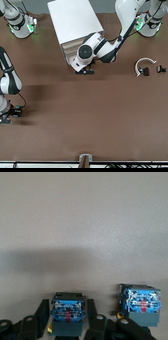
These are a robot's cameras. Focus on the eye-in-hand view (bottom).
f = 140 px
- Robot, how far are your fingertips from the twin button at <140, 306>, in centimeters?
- Approximately 8.1 cm
